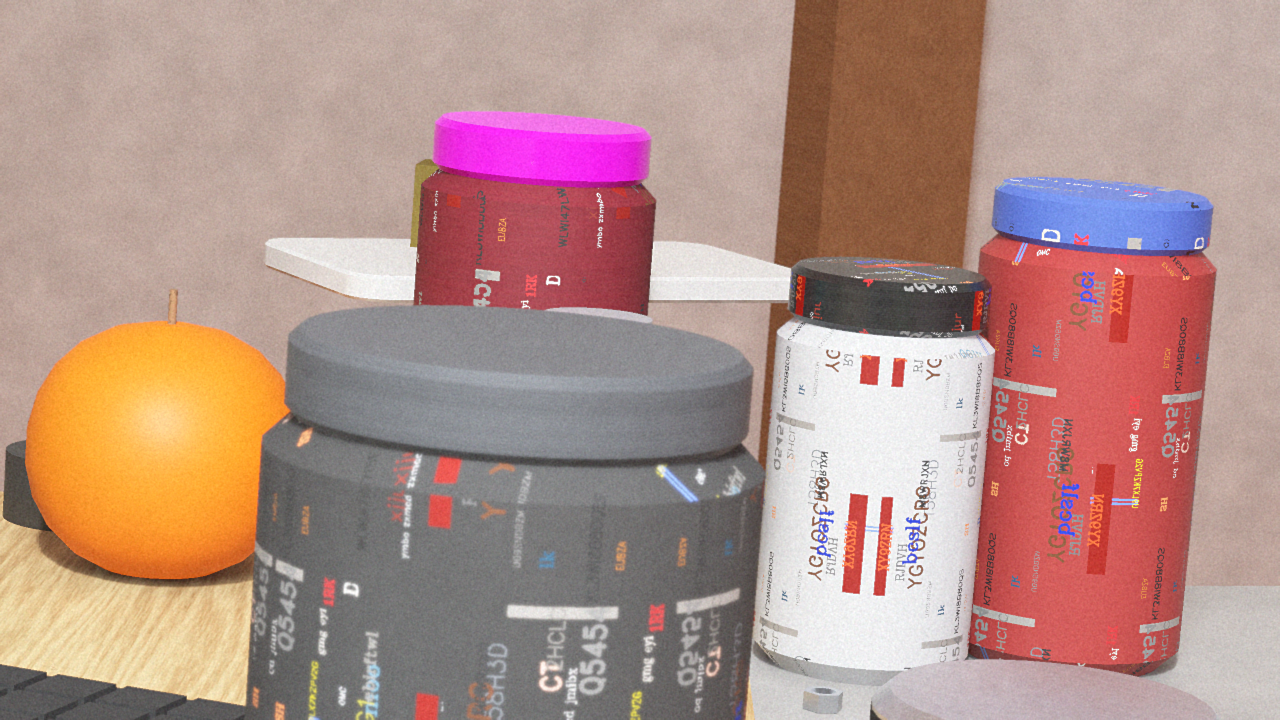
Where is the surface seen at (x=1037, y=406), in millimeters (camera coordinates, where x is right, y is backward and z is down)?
(112, -1008, 13)

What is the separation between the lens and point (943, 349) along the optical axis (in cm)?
98.0

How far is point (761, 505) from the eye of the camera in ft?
2.009

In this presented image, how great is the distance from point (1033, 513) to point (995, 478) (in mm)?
16

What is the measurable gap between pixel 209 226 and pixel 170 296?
262.2 cm

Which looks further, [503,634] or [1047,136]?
[1047,136]

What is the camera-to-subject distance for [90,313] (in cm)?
369.1

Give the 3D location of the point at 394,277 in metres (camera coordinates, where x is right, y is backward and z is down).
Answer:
(-0.072, -1.055, -0.024)

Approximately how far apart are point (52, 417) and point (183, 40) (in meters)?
2.638

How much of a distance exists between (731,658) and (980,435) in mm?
399

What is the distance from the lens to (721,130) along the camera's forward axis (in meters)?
3.535

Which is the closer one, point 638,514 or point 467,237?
point 638,514

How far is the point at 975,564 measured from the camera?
3.308 ft

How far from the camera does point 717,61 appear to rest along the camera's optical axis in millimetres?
3526

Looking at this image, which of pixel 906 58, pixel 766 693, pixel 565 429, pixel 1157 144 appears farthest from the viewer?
pixel 1157 144

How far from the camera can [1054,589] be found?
3.321ft

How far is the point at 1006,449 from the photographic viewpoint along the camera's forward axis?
1.015 meters

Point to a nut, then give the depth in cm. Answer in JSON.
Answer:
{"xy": [822, 699], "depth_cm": 95.8}
